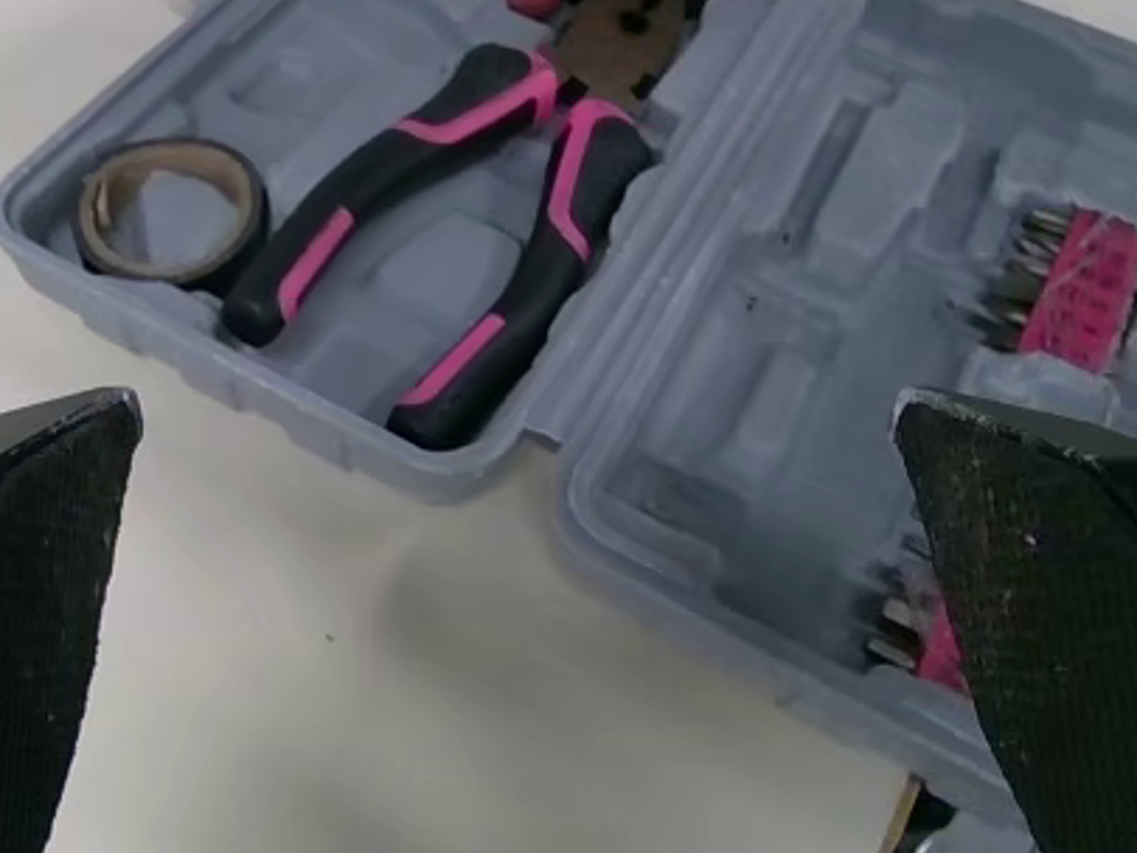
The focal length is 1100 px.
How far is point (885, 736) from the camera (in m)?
0.17
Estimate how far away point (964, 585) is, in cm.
9.1
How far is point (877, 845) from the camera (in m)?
0.18
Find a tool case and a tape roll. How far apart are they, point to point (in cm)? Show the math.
Tool case: pixel (854, 133), depth ≈ 25.6 cm
Tape roll: pixel (113, 189), depth ≈ 24.2 cm
Gap in the image plane ≈ 17.0 cm
Depth gap = 25.6 − 24.2 = 1.4 cm
Straight-line distance = √(gap in the image plane² + depth gap²) = √(17.0² + 1.4²) = 17.1 cm
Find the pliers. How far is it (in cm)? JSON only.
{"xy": [613, 49], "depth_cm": 26.9}
